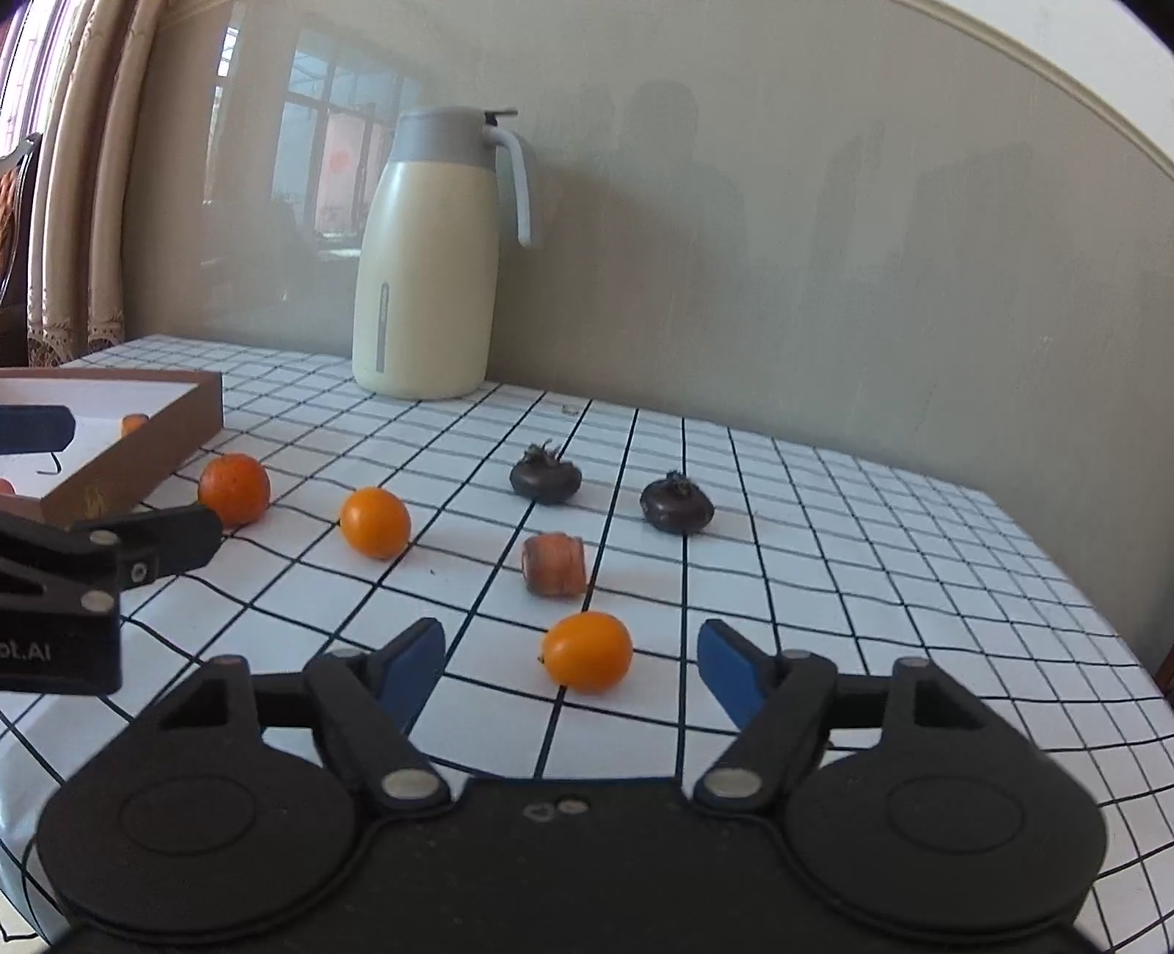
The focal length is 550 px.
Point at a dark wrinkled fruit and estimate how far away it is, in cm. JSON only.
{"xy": [674, 505], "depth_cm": 31.8}
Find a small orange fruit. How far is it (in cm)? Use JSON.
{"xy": [585, 647], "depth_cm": 19.2}
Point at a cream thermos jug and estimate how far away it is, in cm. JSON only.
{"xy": [425, 289], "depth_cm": 43.2}
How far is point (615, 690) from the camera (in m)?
0.21
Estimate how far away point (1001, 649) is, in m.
0.25
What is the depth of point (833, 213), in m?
0.46
